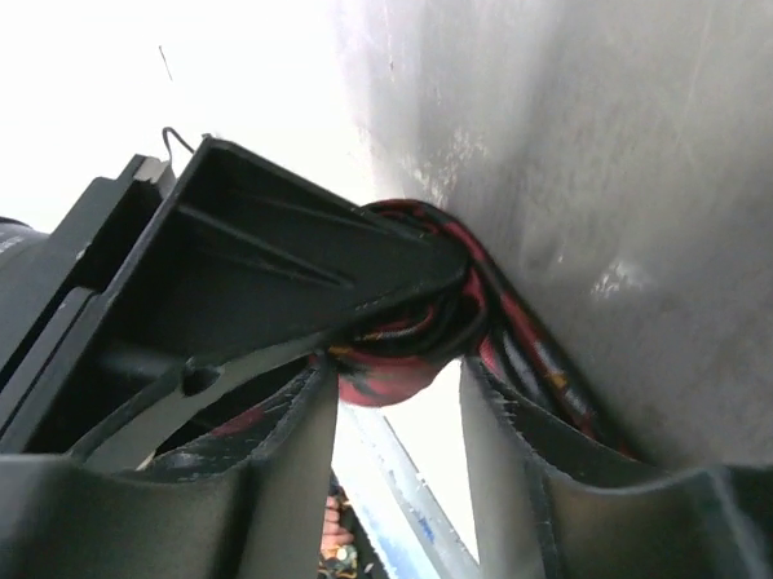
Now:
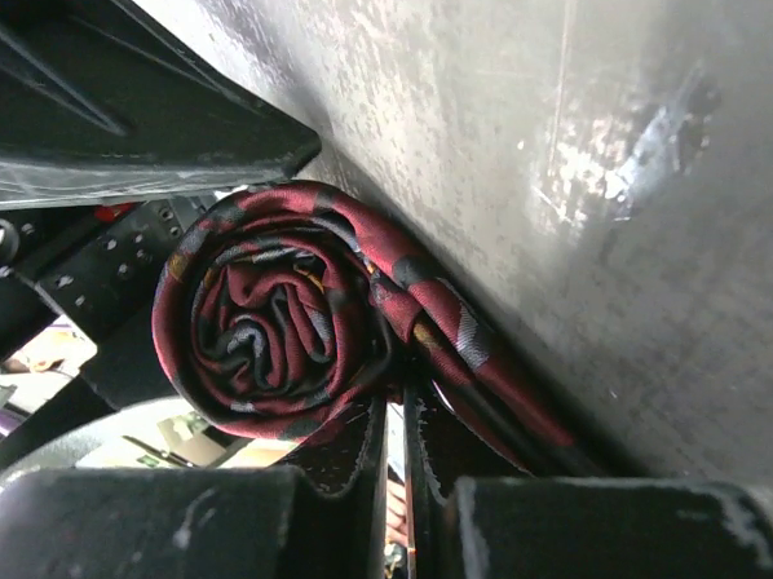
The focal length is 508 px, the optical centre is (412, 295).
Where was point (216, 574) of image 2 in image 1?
on the gripper
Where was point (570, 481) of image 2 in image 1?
on the gripper
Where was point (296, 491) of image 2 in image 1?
on the gripper
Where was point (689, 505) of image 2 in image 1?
on the gripper
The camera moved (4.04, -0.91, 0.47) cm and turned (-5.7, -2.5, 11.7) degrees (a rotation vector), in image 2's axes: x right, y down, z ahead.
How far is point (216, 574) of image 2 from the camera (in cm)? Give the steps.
Match in image 1: it moves with the camera, so can't triangulate
Depth by eye ≈ 3.0 cm
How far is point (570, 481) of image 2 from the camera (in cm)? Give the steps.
Match in image 1: it moves with the camera, so can't triangulate
Depth by eye ≈ 3.4 cm
